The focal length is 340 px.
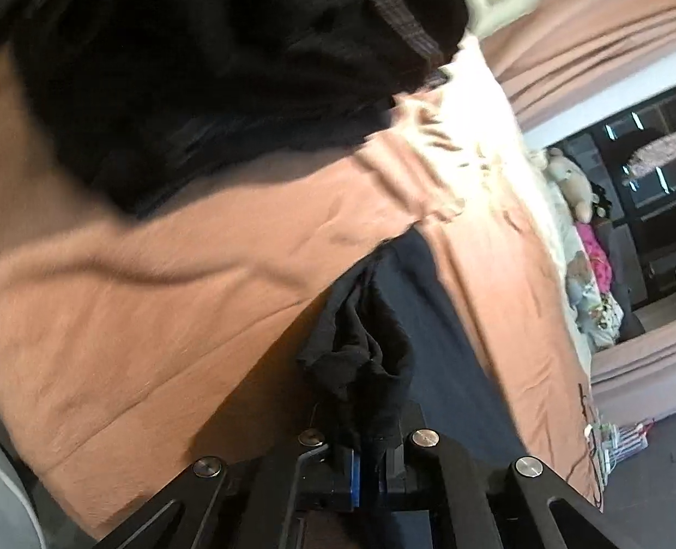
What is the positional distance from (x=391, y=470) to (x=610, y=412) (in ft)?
6.703

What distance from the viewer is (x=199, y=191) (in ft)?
0.480

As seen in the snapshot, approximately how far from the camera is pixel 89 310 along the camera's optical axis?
0.093 m

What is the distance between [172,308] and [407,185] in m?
0.272

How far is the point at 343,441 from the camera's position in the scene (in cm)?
8.1

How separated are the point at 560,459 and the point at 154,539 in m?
0.657

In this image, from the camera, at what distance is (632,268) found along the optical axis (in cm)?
172.5

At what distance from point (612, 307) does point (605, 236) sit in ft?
1.228

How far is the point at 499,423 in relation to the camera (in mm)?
268

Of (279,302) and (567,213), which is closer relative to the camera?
(279,302)

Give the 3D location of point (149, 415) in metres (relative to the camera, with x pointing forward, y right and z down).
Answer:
(0.095, -0.065, 0.047)

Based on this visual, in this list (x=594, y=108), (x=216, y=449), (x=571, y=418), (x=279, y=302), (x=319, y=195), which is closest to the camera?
(x=216, y=449)

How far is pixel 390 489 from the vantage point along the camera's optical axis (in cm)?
6.4

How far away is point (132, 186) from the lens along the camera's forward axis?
0.101 m

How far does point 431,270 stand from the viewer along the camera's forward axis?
9.96 inches

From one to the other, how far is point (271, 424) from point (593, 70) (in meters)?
1.644

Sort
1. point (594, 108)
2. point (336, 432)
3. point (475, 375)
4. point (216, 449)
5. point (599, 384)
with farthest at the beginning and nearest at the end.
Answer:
point (599, 384) → point (594, 108) → point (475, 375) → point (216, 449) → point (336, 432)

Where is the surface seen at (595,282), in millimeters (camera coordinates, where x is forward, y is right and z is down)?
(1295, 1252, 30)

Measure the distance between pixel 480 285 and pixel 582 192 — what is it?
136.7cm

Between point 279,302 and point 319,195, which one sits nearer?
point 279,302

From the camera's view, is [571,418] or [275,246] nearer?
[275,246]

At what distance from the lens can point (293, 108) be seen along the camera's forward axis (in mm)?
138

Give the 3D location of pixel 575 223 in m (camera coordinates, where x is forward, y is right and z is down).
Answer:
(1.406, 1.216, -0.273)
